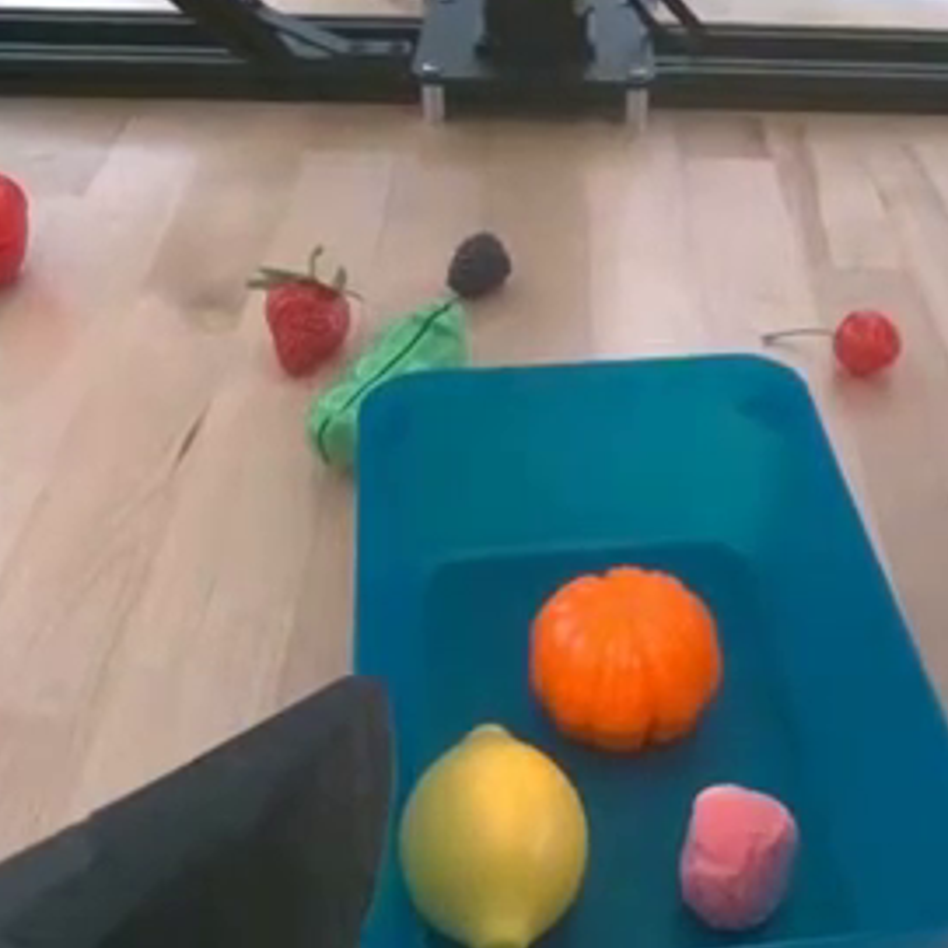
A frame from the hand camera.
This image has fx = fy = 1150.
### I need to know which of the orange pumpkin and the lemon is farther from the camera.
the orange pumpkin

